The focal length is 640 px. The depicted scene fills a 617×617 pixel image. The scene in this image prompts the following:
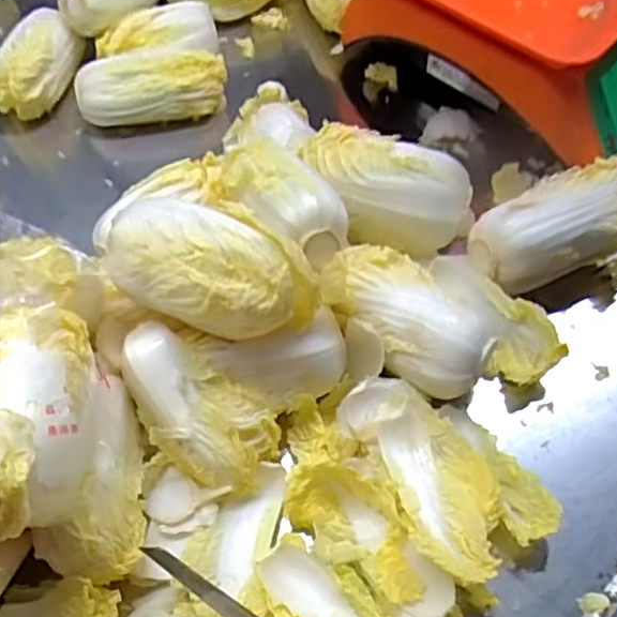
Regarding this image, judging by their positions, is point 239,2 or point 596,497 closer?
point 596,497

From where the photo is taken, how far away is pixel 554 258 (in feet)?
1.650

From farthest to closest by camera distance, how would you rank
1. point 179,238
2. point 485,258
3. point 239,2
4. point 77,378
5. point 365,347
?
point 239,2
point 485,258
point 365,347
point 179,238
point 77,378

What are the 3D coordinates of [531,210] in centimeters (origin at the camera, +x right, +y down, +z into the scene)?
(16.7, -6.3, 50.9)

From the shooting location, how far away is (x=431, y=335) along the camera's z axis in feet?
1.467

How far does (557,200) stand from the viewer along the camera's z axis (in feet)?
1.679

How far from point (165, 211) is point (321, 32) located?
401 mm

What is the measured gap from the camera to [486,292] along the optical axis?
508 mm

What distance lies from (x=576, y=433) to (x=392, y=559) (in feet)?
0.582

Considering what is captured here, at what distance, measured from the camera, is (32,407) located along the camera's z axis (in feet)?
1.102

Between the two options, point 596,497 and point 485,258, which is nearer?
point 596,497

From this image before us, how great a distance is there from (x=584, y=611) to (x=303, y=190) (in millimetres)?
350

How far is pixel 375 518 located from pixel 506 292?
0.673 feet

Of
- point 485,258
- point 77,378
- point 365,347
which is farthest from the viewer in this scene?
point 485,258

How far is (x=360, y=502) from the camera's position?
16.51 inches

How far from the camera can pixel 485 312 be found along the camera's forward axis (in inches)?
20.05

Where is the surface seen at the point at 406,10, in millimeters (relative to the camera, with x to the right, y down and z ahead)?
(83, -233, 618)

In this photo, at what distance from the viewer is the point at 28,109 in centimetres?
63.5

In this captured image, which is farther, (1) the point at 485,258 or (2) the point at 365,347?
(1) the point at 485,258

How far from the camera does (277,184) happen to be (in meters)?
0.499

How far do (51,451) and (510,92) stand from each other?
1.528ft

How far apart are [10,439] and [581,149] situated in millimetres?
487

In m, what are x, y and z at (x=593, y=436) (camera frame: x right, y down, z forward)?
(0.214, 0.099, 0.467)
